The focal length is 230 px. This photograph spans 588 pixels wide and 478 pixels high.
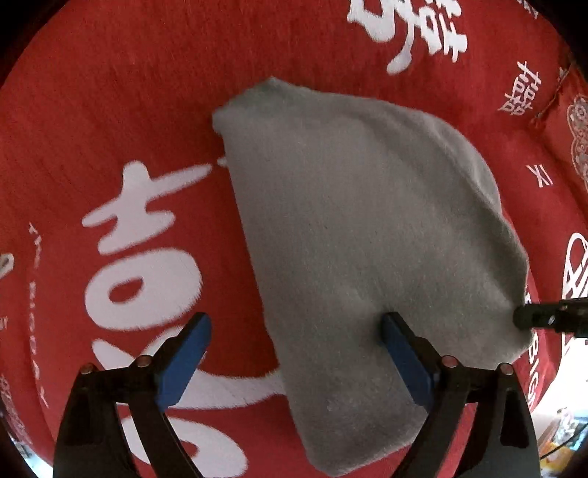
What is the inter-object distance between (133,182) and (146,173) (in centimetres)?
1.5

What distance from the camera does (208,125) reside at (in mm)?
170

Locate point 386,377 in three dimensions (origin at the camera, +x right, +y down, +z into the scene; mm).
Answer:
(47, 67, 99)

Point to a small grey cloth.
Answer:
[360,228]

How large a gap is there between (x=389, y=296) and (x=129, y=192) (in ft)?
0.698

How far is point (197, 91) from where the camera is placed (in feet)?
0.465

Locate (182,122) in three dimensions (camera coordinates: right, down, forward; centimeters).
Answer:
(-10.3, -11.4, 16.1)

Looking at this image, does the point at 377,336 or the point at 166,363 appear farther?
the point at 377,336

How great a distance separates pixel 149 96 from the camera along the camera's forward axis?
12.5 cm

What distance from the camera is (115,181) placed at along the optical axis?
0.160 metres

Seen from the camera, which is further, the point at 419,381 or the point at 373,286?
the point at 373,286

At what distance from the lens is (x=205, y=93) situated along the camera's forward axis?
0.147m

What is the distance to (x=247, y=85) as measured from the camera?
0.503 ft

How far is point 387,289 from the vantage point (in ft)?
0.375

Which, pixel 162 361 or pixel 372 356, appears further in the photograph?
pixel 372 356

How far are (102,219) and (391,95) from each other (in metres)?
0.312

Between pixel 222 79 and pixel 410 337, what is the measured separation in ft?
0.715

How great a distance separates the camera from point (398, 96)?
0.193 meters
